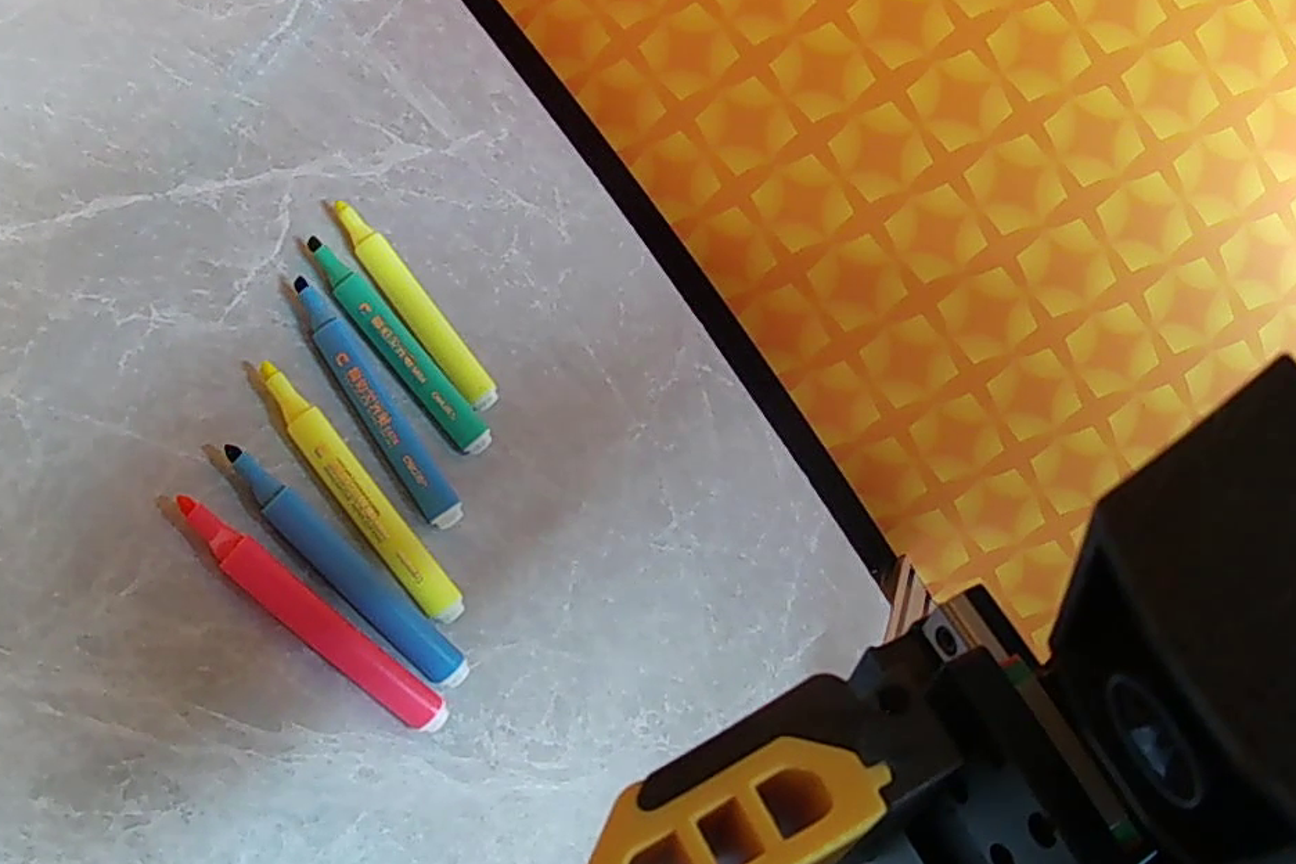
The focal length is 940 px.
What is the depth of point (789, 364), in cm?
75.5
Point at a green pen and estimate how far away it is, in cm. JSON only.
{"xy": [351, 287], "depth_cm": 38.9}
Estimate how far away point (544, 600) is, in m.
0.413
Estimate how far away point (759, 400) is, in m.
0.713
